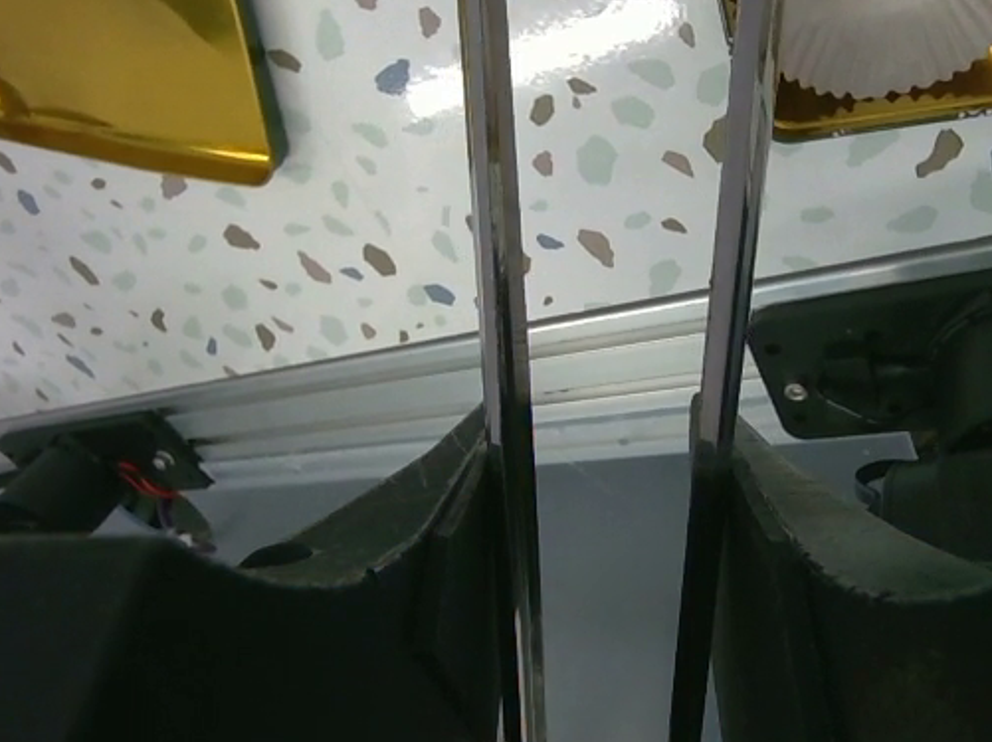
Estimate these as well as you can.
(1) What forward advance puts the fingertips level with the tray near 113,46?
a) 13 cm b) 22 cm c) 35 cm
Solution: b)
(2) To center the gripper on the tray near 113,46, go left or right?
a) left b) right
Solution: a)
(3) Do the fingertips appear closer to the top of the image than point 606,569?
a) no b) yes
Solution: b)
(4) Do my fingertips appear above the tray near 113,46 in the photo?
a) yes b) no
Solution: b)
